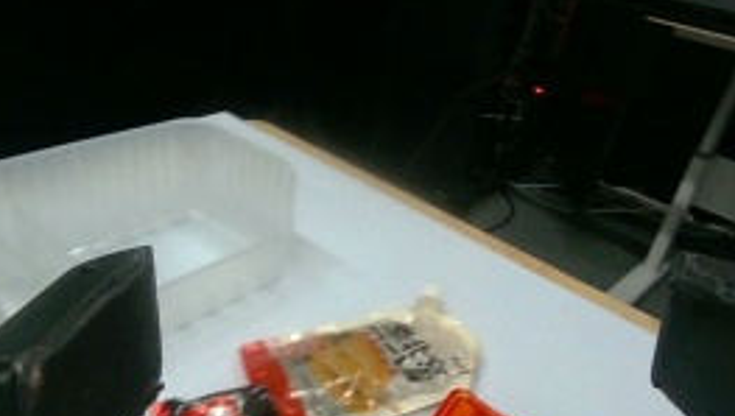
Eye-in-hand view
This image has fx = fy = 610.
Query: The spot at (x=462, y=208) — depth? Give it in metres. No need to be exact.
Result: About 1.94 metres.
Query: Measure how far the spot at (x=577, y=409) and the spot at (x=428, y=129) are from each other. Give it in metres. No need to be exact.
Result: Somewhere around 1.38 metres.
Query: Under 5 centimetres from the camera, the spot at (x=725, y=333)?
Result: no
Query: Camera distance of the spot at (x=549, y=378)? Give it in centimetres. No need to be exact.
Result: It's 43 centimetres away.
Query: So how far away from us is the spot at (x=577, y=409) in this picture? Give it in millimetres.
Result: About 411 millimetres from the camera.
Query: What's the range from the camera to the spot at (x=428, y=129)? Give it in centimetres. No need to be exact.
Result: 174 centimetres from the camera.
